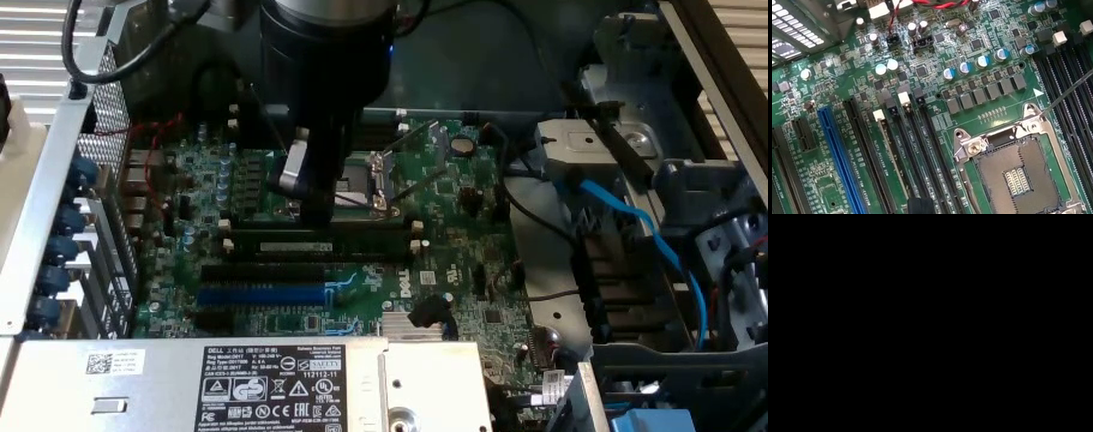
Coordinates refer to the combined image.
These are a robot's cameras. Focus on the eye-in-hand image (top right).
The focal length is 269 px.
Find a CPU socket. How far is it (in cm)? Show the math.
Pixel: (1018, 177)
Endpoints: (969, 202), (1067, 167)
Apparent size = √((1067 - 969)² + (202 - 167)²) = 104 px
True size ≈ 7.7 cm
Depth = focal length × true size / apparent size = 269 × 7.7 / 104 = 19.9 cm
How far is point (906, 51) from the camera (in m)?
0.204
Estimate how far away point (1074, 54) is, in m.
0.199
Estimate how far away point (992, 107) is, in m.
0.201
